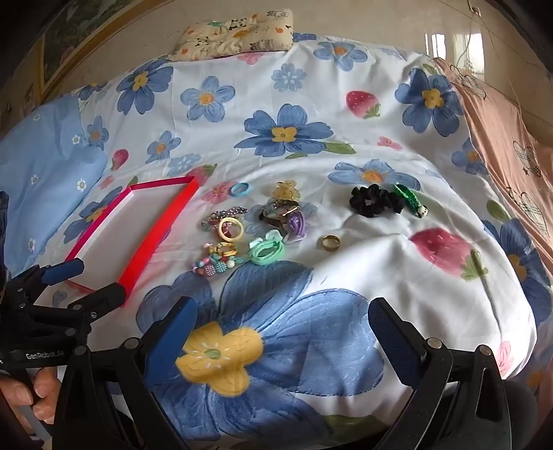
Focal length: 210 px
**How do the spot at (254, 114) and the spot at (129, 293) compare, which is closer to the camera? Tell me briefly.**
The spot at (129, 293) is nearer the lens.

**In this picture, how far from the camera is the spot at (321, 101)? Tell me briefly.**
The depth is 57.2cm.

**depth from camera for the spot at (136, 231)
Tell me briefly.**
I'd say 32.6cm.

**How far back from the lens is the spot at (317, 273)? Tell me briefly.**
It's about 19.2cm away.

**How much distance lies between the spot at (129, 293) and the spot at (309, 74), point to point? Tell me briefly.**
That's roughly 73.2cm.

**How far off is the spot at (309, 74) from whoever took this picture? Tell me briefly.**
Around 53.4cm.

